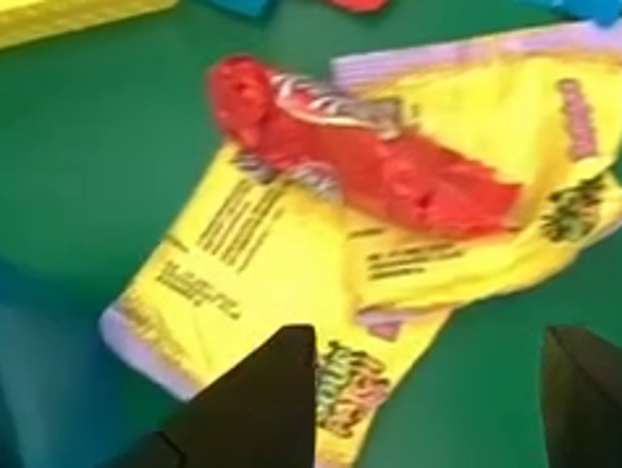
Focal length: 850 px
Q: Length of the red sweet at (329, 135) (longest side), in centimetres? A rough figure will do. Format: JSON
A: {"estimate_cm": 9}
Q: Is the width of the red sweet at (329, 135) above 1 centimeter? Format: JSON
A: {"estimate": true}
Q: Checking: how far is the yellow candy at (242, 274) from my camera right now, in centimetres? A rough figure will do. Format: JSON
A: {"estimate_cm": 23}
